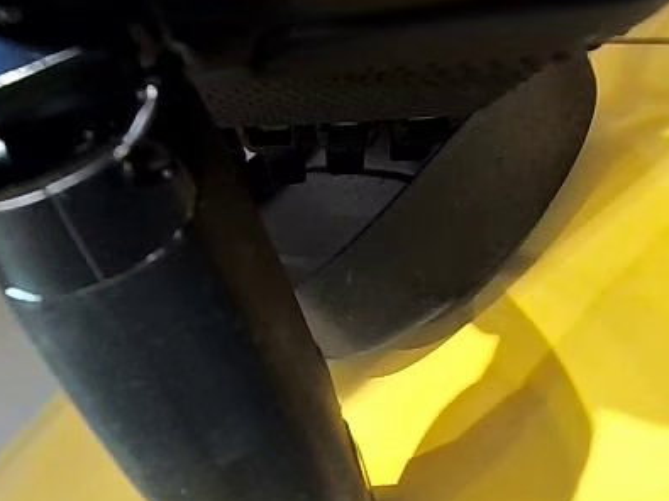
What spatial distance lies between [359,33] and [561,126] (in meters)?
0.084

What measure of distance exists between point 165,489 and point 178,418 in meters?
0.012

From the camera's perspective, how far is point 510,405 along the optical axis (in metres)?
0.102

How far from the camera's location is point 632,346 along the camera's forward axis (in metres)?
0.095

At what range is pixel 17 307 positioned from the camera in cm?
5.4

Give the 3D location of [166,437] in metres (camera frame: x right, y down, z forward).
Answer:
(-0.021, 0.024, 0.061)

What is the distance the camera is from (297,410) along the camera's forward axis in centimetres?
6.7

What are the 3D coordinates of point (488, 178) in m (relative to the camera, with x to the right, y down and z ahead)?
(0.033, -0.015, 0.113)

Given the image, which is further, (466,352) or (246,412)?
(466,352)

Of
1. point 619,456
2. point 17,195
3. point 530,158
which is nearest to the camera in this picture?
point 17,195

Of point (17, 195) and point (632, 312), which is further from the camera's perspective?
point (632, 312)

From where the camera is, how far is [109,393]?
5.9 centimetres

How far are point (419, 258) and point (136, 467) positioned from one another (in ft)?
0.249

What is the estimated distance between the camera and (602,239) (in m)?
0.115

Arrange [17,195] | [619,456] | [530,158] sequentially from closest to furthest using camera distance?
[17,195]
[619,456]
[530,158]

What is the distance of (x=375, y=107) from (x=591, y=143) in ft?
0.311

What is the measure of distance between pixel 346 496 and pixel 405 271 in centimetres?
5.7

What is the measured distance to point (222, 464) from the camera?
0.212 ft

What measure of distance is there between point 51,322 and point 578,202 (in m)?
0.115

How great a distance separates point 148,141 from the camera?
0.051 m

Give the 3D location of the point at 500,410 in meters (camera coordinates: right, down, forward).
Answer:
(0.034, 0.033, 0.103)

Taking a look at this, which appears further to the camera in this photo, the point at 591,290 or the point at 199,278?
the point at 591,290

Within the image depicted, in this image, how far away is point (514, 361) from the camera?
0.355 ft
